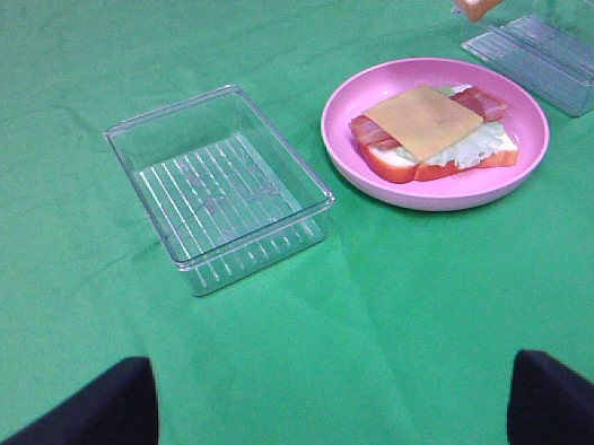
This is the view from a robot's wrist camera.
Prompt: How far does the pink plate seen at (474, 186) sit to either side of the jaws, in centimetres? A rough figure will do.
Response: 14 cm right, more or less.

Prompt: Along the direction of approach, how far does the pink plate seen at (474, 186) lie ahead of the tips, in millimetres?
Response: That'd be 386 mm.

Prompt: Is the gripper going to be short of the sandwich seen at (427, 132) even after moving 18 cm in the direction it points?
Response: yes

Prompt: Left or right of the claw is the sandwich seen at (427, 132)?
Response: Should be right.

